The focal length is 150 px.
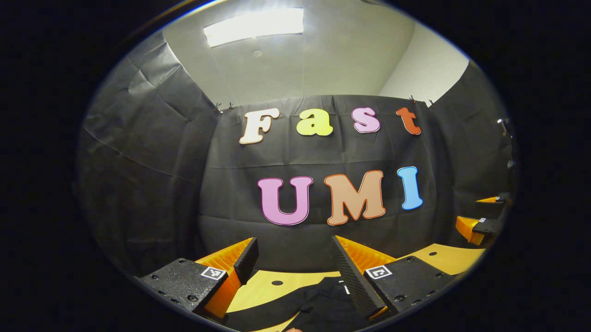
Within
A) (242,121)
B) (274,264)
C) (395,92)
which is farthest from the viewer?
(395,92)

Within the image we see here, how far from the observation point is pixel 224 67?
1.44 m

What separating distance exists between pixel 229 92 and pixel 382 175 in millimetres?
2537

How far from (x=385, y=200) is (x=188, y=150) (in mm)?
1156

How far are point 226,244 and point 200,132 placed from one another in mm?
829

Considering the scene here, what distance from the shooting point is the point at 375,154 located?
2.393ft

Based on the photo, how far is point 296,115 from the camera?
944 millimetres

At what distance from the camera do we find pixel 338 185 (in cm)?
70.5

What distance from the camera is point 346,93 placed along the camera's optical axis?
2059 mm

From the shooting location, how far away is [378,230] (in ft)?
1.97

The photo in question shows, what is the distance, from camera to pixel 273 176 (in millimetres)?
792

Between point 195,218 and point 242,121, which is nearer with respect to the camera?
point 195,218

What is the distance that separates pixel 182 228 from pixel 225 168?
0.51m

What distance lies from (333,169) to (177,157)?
86.1cm

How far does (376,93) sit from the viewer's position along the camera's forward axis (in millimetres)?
1956

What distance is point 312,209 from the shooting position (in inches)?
27.23

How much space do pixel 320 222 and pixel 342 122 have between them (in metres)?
0.68

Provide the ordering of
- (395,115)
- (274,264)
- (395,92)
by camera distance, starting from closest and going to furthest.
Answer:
1. (274,264)
2. (395,115)
3. (395,92)

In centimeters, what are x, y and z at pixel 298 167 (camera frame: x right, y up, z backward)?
(1.8, 0.1, -78.6)

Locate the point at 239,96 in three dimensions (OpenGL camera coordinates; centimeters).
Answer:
(-96.2, 140.2, -210.7)

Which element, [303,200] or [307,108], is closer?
[303,200]

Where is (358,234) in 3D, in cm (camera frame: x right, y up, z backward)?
(31.5, -38.3, -61.3)

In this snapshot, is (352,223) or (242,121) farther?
(242,121)
